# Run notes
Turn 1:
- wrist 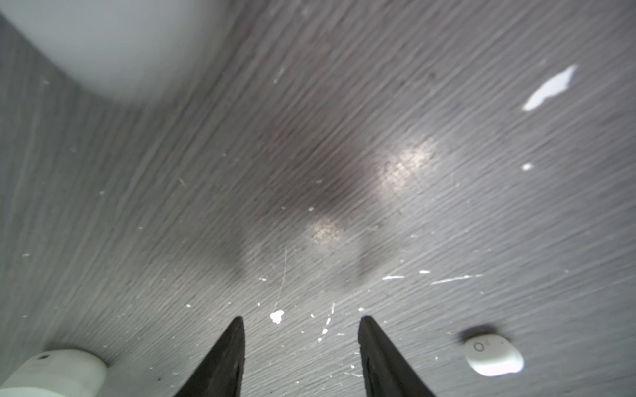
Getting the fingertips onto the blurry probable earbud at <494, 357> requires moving 93mm to the right, 24mm down and 1mm forward.
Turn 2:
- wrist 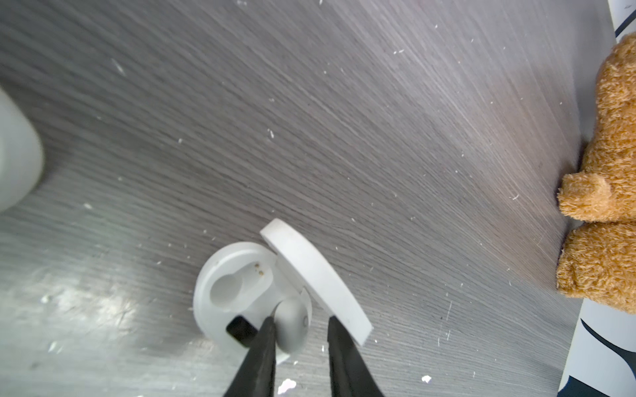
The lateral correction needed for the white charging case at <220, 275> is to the left.
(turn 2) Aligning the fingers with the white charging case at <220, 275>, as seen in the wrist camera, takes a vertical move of 21mm up.
